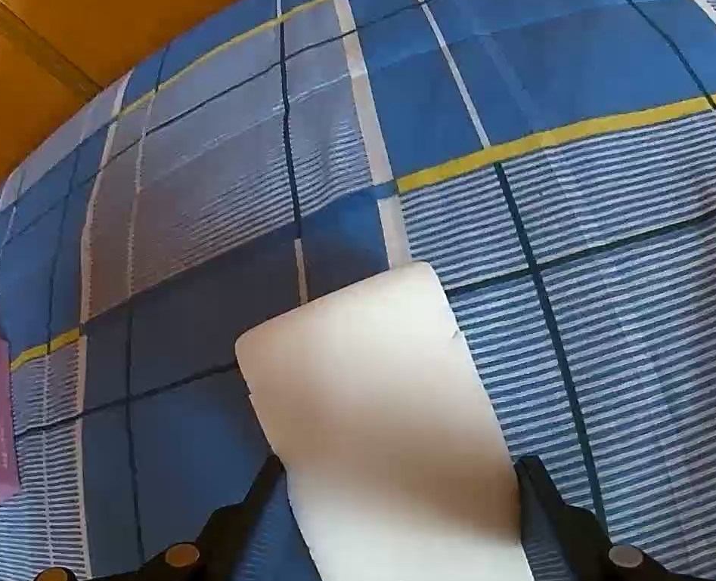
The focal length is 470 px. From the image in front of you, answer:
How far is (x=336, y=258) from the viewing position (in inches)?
6.63

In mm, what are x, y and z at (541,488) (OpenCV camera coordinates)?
(41, 44, 91)

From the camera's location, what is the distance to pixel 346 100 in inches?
7.76

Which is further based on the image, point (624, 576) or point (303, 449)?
point (303, 449)

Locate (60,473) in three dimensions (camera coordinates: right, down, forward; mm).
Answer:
(-157, 88, 192)

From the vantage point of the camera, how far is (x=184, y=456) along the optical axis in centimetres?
16.5

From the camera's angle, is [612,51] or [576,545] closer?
[576,545]

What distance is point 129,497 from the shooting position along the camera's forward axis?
0.554 feet

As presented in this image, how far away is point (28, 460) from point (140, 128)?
8.32 inches

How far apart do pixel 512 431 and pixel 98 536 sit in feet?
0.609

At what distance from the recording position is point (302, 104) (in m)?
0.207

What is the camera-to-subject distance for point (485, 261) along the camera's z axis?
14.7 cm

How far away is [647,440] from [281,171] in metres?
0.172

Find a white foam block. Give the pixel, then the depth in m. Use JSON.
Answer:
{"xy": [390, 455], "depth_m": 0.108}

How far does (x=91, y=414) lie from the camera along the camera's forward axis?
195 mm

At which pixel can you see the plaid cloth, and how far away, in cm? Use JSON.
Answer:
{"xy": [676, 265], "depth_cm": 12.1}

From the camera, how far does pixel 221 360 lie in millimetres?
173

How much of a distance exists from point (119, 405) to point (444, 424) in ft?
0.508

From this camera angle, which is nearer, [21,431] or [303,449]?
[303,449]
